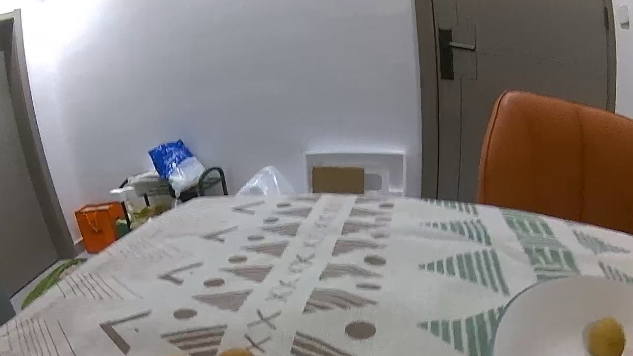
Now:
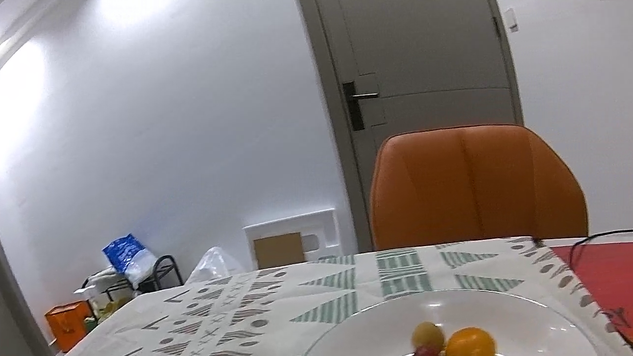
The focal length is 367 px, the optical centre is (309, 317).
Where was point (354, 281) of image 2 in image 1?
[488, 237]
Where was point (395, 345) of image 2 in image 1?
[571, 337]
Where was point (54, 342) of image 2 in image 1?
[80, 240]
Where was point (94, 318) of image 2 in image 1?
[127, 222]
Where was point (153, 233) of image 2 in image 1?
[200, 143]
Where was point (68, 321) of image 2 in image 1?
[99, 221]
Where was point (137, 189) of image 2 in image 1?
[196, 94]
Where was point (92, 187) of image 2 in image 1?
[147, 86]
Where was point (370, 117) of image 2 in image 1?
[461, 69]
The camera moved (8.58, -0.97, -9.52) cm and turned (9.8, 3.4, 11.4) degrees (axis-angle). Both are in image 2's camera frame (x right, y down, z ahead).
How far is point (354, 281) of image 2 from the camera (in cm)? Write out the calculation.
Match in image 1: (488, 237)
Lens distortion: too large to triangulate
Depth ≈ 42.9 cm
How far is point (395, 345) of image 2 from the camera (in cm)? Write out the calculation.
Match in image 1: (571, 337)
Lens distortion: too large to triangulate
Depth ≈ 28.7 cm
